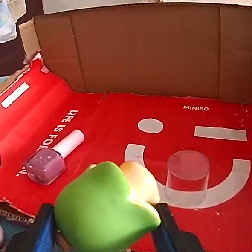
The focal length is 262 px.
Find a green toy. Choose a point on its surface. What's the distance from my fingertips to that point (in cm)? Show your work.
Where the fingertips would meet: at (105, 215), depth ≈ 12.9 cm
Green toy: at (99, 215), depth ≈ 9.9 cm
Forward = object depth − fingertip depth = 9.9 − 12.9 = -3.0 cm
Right of the fingertips ≈ -0.3 cm
Down from the fingertips ≈ -0.9 cm
Straight-line distance = √(forward² + right² + down²) = √((-3.0)² + (-0.3)² + (-0.9)²) = 3.1 cm
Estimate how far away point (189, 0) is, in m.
1.147
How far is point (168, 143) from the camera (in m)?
0.295
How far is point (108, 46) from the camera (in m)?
0.362
